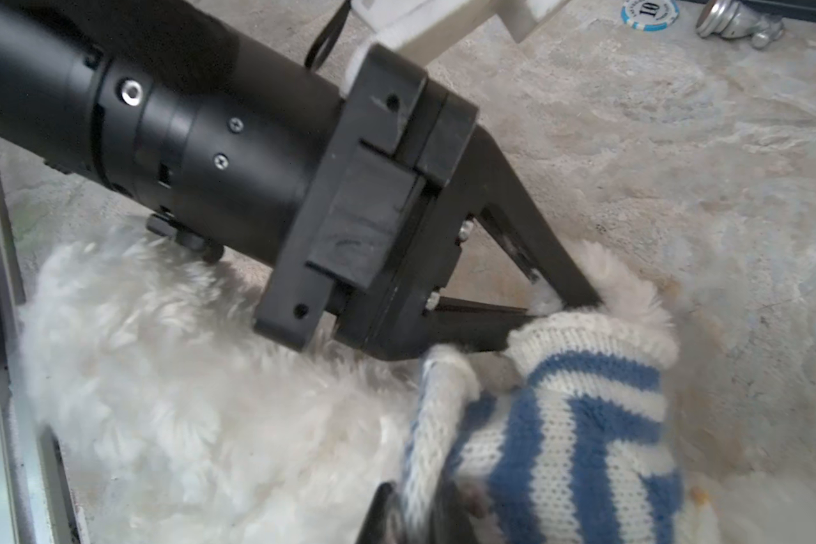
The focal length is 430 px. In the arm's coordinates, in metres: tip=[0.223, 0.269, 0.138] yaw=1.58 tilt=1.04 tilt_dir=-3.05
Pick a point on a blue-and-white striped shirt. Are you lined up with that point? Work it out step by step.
Blue-and-white striped shirt: pixel (579, 446)
Spot straight below the gripper: (400, 507)
Gap right in the image ≈ 0.044 m
Gap up in the image ≈ 0.014 m
Image right, in the arm's axes = (cos(yaw), sin(yaw)) = (cos(1.58), sin(1.58)) = (-0.009, 1.000)
Image up, in the arm's axes = (-sin(yaw), cos(yaw)) = (-1.000, -0.009)
Move = gap right * image right + gap up * image up = 0.044 * (-0.009, 1.000) + 0.014 * (-1.000, -0.009) = (-0.014, 0.044) m
New position = tip + move = (0.223, 0.269) + (-0.014, 0.044) = (0.209, 0.313) m
Distance to move = sqrt((-0.014)^2 + 0.044^2) = 0.046 m
Lined up (within 0.02 m)? 0.046 >= 0.02, so no
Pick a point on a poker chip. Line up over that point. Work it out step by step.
Poker chip: pixel (650, 11)
Spot straight below the gripper: (400, 507)
Gap right in the image ≈ 0.182 m
Gap up in the image ≈ 0.322 m
Image right, in the arm's axes = (cos(yaw), sin(yaw)) = (cos(1.58), sin(1.58)) = (-0.009, 1.000)
Image up, in the arm's axes = (-sin(yaw), cos(yaw)) = (-1.000, -0.009)
Move = gap right * image right + gap up * image up = 0.182 * (-0.009, 1.000) + 0.322 * (-1.000, -0.009) = (-0.324, 0.179) m
New position = tip + move = (0.223, 0.269) + (-0.324, 0.179) = (-0.101, 0.448) m
Distance to move = sqrt((-0.324)^2 + 0.179^2) = 0.370 m
Lined up to begin with (within 0.02 m)? 0.370 >= 0.02, so no
